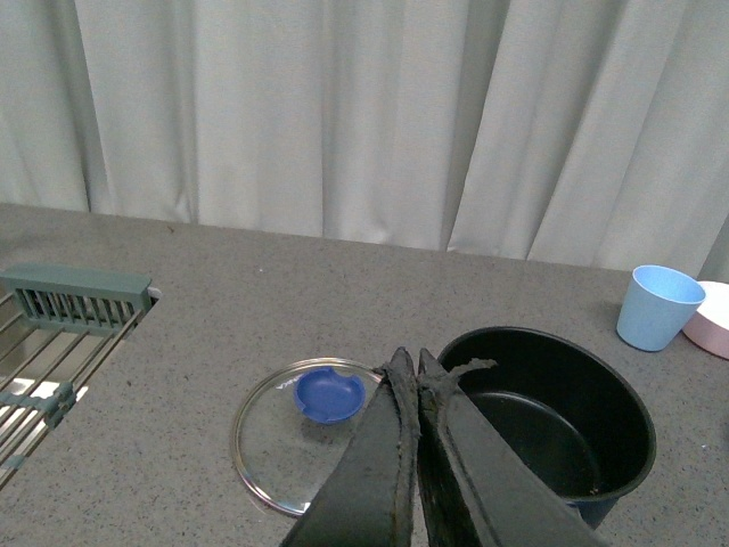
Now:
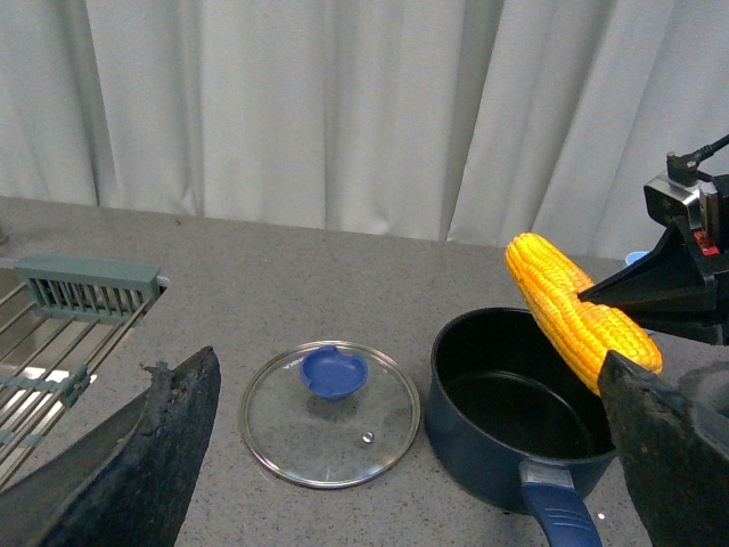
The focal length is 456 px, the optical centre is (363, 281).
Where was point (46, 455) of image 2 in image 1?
[24, 483]
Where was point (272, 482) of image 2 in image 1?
[264, 513]
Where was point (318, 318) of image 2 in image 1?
[314, 333]
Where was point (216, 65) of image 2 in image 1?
[211, 69]
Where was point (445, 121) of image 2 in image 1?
[447, 128]
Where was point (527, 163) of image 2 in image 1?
[531, 172]
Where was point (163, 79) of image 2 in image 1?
[156, 82]
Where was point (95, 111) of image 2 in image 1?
[86, 114]
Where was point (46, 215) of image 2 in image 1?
[35, 222]
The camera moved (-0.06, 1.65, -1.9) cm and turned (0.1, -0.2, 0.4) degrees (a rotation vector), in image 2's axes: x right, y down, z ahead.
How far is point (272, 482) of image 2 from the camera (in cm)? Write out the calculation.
Match in image 1: (264, 513)
Lens distortion: small
With the camera's turn undone = (264, 513) rotated by (-0.1, 0.2, -0.4) degrees = (267, 515)
Disparity in y = 515 − 482 = 33 px
Pixels from centre = 515 − 281 = 234 px
Depth = (focal length × move down − pixels from centre × move ahead) ÷ disparity = (456 × 1.65 − 234 × (-1.9)) ÷ 33 = (752.4 − (-444.6)) ÷ 33 = 1197 ÷ 33 = 36.3 cm
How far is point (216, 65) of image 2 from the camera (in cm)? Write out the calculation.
Match in image 1: (211, 69)
Lens distortion: small
With the camera's turn undone = (211, 69) rotated by (-0.1, 0.2, -0.4) degrees = (211, 71)
Disparity in y = 71 − 65 = 6 px, too small to triangulate
Depth by eye ≈ 61.6 cm
